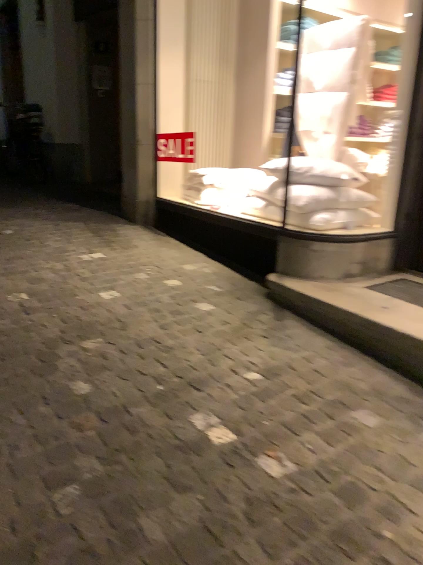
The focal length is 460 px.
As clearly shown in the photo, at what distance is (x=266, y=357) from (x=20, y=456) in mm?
1189

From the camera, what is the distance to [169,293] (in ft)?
9.78

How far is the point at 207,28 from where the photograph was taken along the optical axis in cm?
447

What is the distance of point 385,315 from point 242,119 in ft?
10.1

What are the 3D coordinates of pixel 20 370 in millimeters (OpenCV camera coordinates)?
(-846, 418, 2055)

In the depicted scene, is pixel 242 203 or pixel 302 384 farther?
pixel 242 203

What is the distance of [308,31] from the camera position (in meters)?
3.73

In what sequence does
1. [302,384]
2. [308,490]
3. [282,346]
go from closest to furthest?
[308,490], [302,384], [282,346]

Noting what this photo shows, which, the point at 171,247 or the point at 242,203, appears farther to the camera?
the point at 171,247

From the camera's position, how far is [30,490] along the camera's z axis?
142 centimetres

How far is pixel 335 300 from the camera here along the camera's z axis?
8.62ft

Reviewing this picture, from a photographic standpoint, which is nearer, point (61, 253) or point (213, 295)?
point (213, 295)

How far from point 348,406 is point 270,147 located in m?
3.27

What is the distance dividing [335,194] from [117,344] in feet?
5.66

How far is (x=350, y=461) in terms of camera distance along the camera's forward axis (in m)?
1.63

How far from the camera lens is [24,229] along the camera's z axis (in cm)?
418

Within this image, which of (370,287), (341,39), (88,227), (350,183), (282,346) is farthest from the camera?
(88,227)

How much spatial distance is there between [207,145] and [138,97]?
2.68 feet

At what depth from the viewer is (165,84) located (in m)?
4.36

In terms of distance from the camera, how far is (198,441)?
168 centimetres

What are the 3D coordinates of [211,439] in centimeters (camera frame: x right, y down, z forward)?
(0, 59, 169)

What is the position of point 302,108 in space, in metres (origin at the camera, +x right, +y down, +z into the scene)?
(0.76, -1.41, 3.88)

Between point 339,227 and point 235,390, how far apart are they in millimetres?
1551
